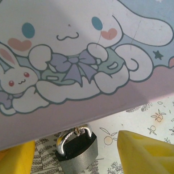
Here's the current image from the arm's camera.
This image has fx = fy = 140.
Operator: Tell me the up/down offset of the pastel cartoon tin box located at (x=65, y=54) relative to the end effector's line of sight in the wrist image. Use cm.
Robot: 5.7 cm up
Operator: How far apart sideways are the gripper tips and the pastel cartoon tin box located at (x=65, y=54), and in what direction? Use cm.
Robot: 0.6 cm to the left
